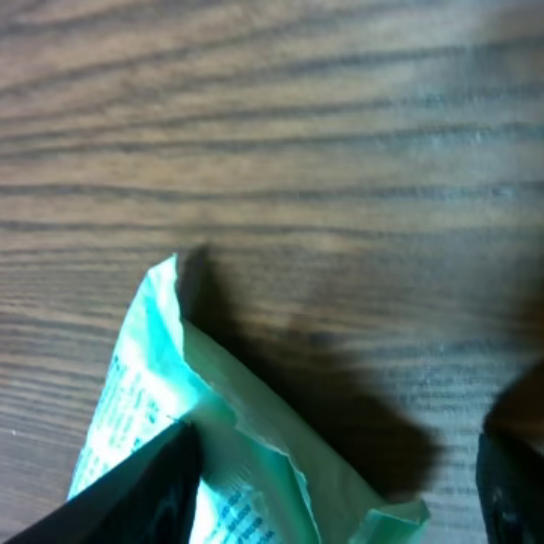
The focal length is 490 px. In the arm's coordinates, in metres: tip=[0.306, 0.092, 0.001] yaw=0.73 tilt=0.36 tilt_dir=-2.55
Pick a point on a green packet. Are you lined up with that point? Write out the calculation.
Green packet: pixel (284, 493)
Going straight down, the gripper lands at: (362, 413)
Error right in the picture ≈ -0.009 m
Error up in the picture ≈ -0.007 m
Picture right, in the arm's axes = (cos(yaw), sin(yaw)) = (cos(0.73), sin(0.73)) = (0.745, 0.667)
Picture up, in the arm's axes = (-sin(yaw), cos(yaw)) = (-0.667, 0.745)
Move = error right * picture right + error up * picture up = -0.009 * (0.745, 0.667) + (-0.007) * (-0.667, 0.745) = (-0.002, -0.011) m
New position = tip + move = (0.306, 0.092) + (-0.002, -0.011) = (0.304, 0.081) m
Length of the move = sqrt((-0.002)^2 + (-0.011)^2) = 0.011 m
Lined up (within 0.02 m)? 0.011 < 0.02, so yes
